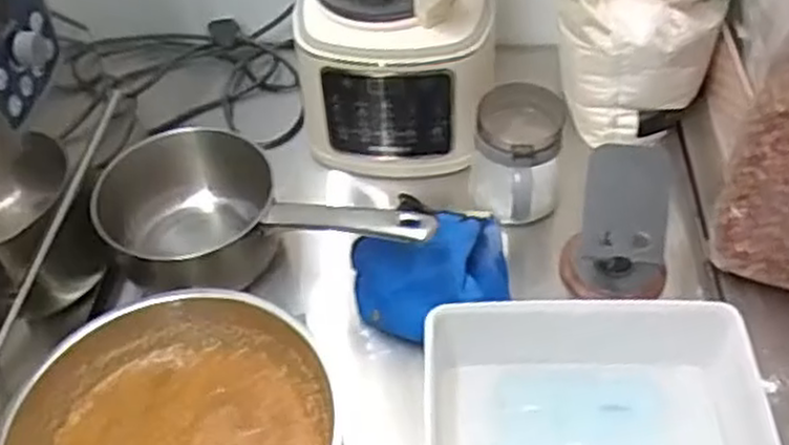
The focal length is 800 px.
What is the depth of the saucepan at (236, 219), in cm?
69.5
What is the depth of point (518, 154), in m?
0.70
